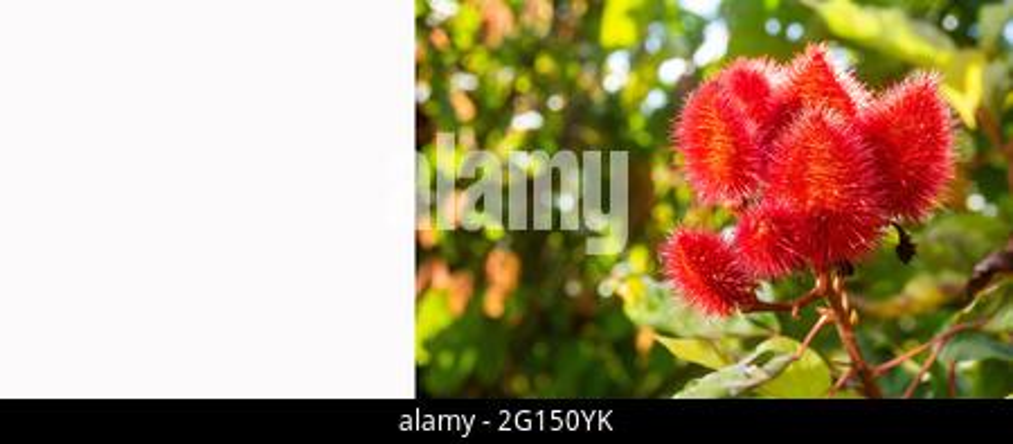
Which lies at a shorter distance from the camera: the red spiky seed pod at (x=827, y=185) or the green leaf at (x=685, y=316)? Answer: The red spiky seed pod is the nearer one.
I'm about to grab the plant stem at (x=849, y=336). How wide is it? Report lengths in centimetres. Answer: Approximately 0.4cm.
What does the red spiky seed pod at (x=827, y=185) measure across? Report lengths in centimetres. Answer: My estimate is 3.0cm.
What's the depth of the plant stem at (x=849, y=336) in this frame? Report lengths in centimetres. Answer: Somewhere near 63.9cm.
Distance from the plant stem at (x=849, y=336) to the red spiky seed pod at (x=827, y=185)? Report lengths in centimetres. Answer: approx 7.5cm
